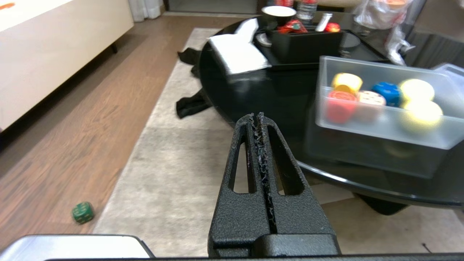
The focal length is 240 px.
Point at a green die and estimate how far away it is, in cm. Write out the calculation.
Position in the image: (83, 212)
Opposite edges: (79, 203), (86, 222)
Span in pixels = sqrt((86 - 79)^2 + (222 - 203)^2) = 20 px
Real span: about 6.5 cm
Distance from the camera = focal length * real span / span in pixels = 240 * 6.5 / 20 = 78.0 cm
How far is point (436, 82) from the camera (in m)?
0.49
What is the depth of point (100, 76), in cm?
141.9
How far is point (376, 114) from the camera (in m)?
0.41
